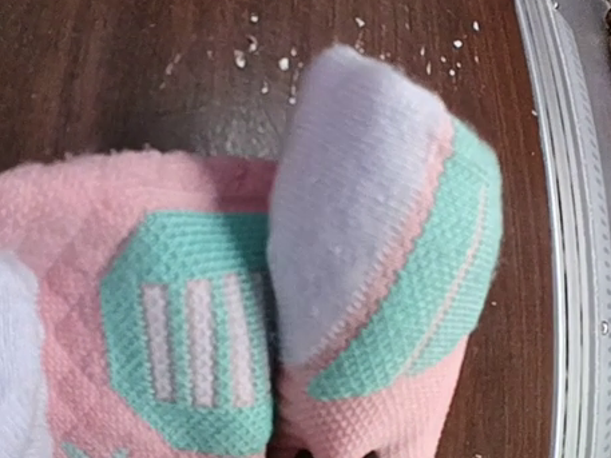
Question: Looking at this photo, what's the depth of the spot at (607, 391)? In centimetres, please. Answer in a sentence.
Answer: Along the camera's viewing axis, the spot at (607, 391) is 26.9 cm out.

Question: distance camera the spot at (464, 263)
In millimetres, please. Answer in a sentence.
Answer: From the lens, the spot at (464, 263) is about 75 mm away.

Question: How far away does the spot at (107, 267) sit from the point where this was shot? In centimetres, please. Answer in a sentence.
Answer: The camera is separated from the spot at (107, 267) by 6.9 cm.

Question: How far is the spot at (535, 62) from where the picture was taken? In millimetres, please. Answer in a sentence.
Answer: From the lens, the spot at (535, 62) is about 266 mm away.

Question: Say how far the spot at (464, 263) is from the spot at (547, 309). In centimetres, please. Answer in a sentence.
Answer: The actual distance between the spot at (464, 263) and the spot at (547, 309) is close to 17.7 cm.

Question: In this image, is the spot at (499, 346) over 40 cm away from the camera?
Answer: No.

